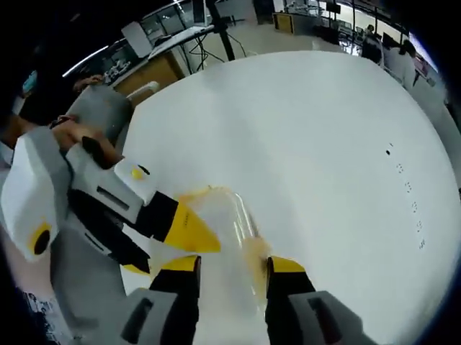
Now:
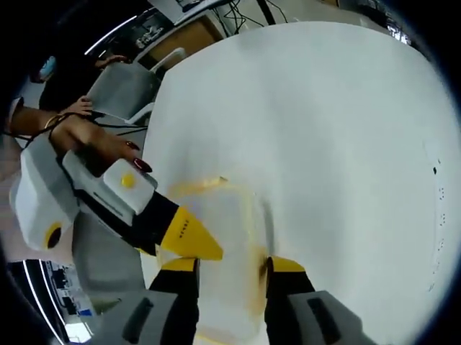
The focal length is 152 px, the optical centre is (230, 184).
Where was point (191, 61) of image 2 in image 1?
[162, 94]
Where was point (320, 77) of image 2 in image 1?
[276, 102]
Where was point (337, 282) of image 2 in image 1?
[328, 263]
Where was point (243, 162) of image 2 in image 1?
[219, 179]
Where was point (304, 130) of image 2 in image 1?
[267, 146]
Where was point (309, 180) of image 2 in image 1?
[278, 184]
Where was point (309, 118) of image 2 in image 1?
[270, 136]
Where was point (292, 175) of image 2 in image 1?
[262, 183]
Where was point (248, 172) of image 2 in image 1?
[224, 187]
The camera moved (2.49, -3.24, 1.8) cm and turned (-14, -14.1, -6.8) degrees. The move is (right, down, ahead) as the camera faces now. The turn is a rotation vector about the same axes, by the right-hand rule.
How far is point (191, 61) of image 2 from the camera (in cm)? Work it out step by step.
In image 1: (162, 94)
Lens distortion: too large to triangulate
Estimated depth: about 33.2 cm
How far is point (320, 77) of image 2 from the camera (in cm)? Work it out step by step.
In image 1: (276, 102)
Lens distortion: too large to triangulate
Estimated depth: about 16.9 cm
